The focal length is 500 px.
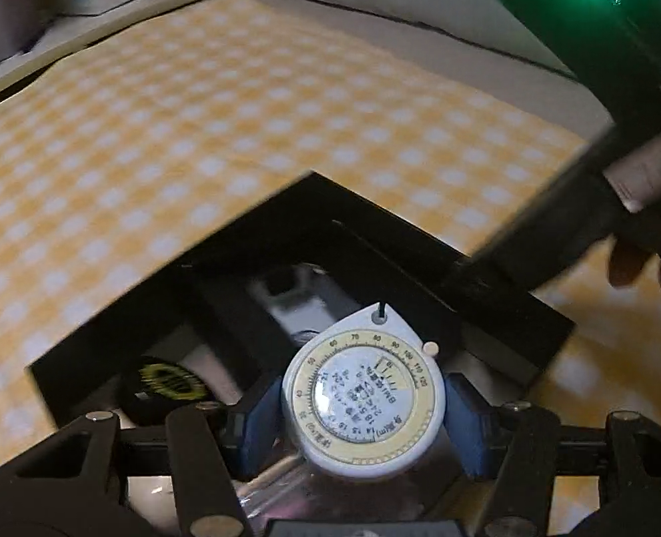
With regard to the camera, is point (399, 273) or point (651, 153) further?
point (399, 273)

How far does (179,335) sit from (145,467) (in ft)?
0.601

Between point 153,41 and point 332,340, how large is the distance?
0.562 m

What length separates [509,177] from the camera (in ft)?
1.254

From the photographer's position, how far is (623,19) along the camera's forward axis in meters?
0.085

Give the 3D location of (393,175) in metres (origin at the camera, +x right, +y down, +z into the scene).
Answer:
(0.049, -0.074, 0.387)

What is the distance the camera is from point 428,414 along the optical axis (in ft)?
0.435

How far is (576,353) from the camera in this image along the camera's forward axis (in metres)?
0.262

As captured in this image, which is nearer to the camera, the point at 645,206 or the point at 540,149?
the point at 645,206

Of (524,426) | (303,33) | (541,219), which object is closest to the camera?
(524,426)

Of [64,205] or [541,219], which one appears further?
[64,205]

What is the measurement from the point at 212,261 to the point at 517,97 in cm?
38.8

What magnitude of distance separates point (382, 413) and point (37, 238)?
0.336 metres

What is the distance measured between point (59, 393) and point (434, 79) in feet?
1.512

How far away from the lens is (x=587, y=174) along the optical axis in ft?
0.382

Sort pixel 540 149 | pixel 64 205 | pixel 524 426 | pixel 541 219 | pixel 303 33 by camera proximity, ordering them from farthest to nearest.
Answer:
1. pixel 303 33
2. pixel 540 149
3. pixel 64 205
4. pixel 541 219
5. pixel 524 426

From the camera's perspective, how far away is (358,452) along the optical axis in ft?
0.429

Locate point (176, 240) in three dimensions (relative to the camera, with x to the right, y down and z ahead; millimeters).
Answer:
(-111, -20, 346)

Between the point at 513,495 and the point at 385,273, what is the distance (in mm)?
205

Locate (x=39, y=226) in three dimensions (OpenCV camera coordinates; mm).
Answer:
(-240, -34, 359)

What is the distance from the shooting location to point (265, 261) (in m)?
0.273

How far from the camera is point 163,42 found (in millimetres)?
556

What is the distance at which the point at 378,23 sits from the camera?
0.610m
